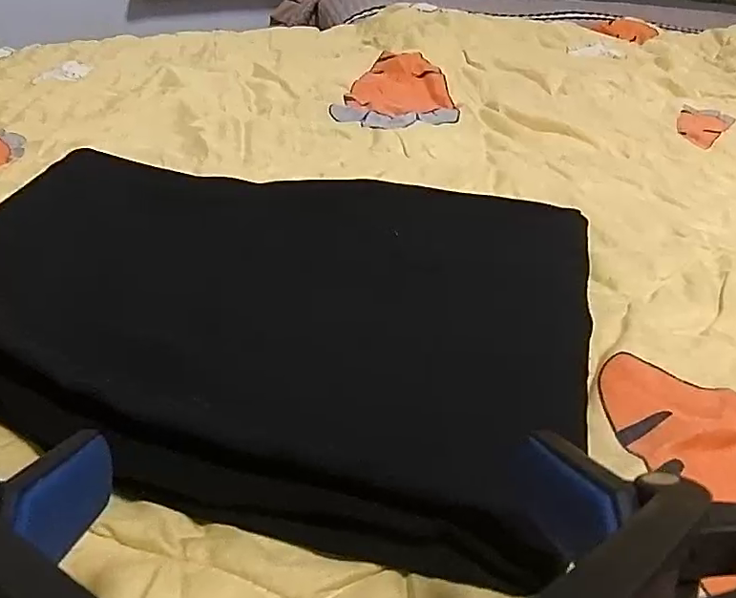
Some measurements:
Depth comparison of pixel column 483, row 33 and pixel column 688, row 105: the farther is pixel column 483, row 33.
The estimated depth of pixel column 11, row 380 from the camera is 24.1 centimeters.
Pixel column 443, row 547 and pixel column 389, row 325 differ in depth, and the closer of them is pixel column 443, row 547.
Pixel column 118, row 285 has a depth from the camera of 29.3 centimeters.
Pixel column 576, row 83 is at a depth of 61.6 centimeters.
